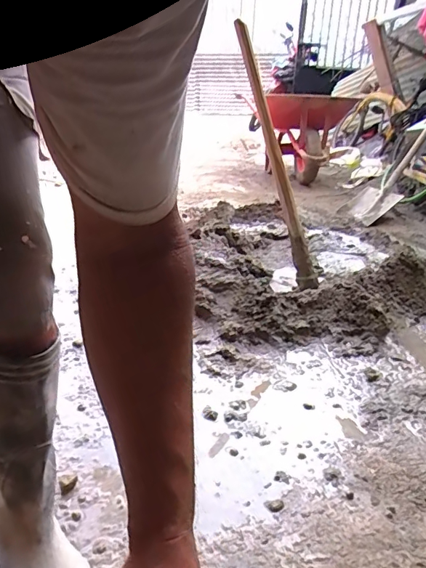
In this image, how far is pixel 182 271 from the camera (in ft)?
1.174

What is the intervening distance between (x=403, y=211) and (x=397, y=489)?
1.853 meters

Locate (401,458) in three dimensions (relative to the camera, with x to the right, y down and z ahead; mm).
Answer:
(359, 332, 859)

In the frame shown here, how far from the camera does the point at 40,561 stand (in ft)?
1.846

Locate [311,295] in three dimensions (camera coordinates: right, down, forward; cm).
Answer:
(27.9, 3.4, 128.2)

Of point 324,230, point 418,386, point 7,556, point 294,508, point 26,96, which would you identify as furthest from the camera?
point 324,230

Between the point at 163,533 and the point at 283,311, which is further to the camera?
the point at 283,311

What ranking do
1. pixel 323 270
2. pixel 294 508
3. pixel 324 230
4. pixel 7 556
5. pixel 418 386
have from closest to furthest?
pixel 7 556, pixel 294 508, pixel 418 386, pixel 323 270, pixel 324 230

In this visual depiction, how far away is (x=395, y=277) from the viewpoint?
1427mm

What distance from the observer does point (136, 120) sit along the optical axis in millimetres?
278

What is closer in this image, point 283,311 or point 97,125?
point 97,125

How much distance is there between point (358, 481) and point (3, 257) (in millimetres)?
696

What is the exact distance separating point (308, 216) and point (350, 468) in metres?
1.640

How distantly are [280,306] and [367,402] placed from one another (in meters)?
0.361

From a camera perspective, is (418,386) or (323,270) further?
(323,270)

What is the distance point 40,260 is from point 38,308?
5.2 centimetres

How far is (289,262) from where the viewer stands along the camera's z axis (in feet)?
5.555

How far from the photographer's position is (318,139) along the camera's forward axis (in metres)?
2.768

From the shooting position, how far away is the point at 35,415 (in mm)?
526

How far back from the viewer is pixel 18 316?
47.5 cm

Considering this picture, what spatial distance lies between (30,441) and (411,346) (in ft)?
3.317

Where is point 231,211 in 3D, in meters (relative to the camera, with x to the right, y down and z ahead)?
(0.080, -0.312, 1.952)

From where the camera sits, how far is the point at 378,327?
1233 millimetres
